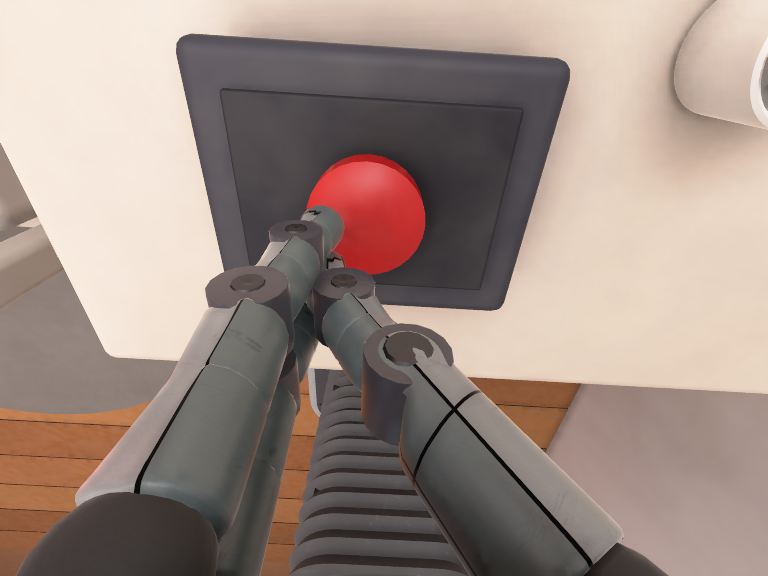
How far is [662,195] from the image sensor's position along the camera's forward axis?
24.3 centimetres

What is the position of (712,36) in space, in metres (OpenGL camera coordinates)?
(0.165, 0.126, -0.175)

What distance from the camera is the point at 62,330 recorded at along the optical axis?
1.282 metres

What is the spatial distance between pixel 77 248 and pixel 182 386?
0.309m

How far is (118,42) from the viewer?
0.202 meters

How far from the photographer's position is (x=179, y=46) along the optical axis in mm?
153

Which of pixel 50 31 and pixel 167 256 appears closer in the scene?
pixel 50 31

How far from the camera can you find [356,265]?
0.563ft

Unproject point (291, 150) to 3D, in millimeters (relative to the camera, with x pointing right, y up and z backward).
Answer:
(-45, 67, -171)

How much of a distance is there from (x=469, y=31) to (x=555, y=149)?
0.089m

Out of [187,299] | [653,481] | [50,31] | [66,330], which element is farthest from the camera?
[66,330]

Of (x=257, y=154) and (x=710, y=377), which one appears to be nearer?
(x=257, y=154)

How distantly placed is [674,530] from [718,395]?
1.336ft

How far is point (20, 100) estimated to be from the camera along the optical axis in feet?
0.720

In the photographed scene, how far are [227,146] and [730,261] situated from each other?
361 mm

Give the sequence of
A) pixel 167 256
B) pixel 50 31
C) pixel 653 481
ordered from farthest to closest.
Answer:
pixel 653 481 > pixel 167 256 > pixel 50 31

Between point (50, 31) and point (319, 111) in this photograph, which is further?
point (50, 31)

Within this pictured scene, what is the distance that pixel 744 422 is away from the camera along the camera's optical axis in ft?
2.564

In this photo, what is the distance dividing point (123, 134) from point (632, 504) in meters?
1.506

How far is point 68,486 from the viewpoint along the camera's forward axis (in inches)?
75.70

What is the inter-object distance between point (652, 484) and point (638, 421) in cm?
17.3

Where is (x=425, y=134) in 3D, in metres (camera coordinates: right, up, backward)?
(0.020, 0.073, -0.166)

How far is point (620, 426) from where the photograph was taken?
117.1cm
